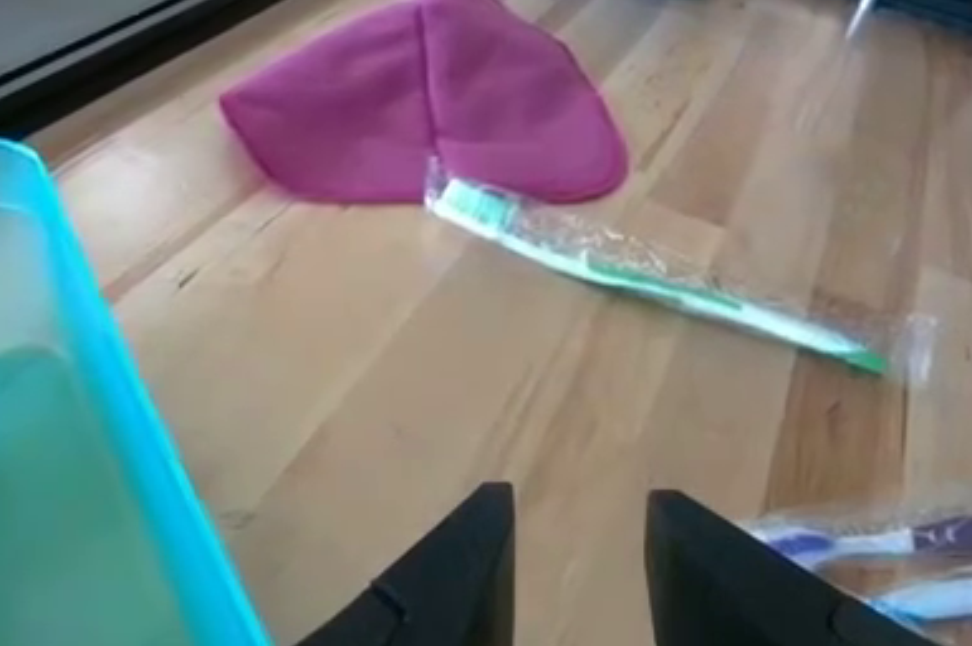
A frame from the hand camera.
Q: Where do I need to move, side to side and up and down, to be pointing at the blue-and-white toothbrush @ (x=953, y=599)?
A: Right: 120 mm and down: 82 mm.
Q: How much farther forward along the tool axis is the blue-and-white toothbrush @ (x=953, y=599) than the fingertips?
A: Approx. 108 mm.
